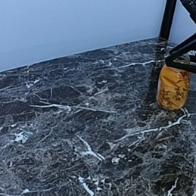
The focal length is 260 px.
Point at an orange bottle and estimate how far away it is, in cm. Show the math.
Position in the image: (173, 88)
Edge pixels: (157, 86), (189, 90)
Span in the image = sqrt((189 - 157)^2 + (90 - 86)^2) = 32 px
Real span: about 6.4 cm
Depth = focal length * real span / span in the image = 260 * 6.4 / 32 = 52.0 cm
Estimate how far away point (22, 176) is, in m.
0.33
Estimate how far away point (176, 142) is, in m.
0.45
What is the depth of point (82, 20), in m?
0.74
